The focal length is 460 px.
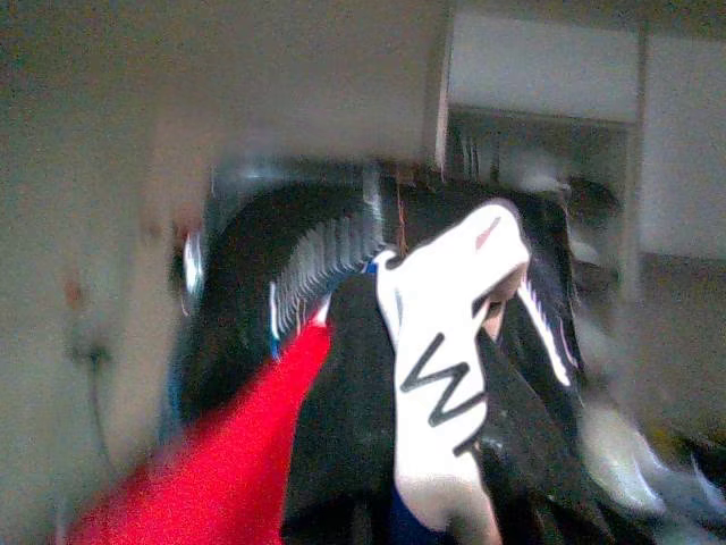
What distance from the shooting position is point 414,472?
57 millimetres

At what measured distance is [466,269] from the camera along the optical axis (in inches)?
3.07

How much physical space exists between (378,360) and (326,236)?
47.0 cm

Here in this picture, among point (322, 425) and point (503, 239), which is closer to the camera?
point (322, 425)

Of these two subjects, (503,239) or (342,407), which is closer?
(342,407)

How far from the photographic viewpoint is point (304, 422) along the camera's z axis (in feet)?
0.210

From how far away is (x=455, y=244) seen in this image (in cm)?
8.4

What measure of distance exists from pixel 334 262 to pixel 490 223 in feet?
1.435

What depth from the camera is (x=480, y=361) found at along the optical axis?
0.211 feet

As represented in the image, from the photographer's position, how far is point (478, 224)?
0.293 ft

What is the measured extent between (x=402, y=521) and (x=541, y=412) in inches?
0.95

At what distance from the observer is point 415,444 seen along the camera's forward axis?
58 millimetres

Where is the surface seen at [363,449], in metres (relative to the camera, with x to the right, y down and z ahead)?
(0.000, 0.022, 0.057)

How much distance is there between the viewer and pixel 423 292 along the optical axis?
0.073 metres

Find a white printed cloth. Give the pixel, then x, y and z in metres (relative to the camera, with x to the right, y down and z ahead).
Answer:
(448, 342), at (0.012, 0.011, 0.065)

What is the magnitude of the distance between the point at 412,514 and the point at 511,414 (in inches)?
0.70

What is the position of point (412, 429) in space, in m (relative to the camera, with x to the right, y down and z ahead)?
(0.006, 0.021, 0.059)
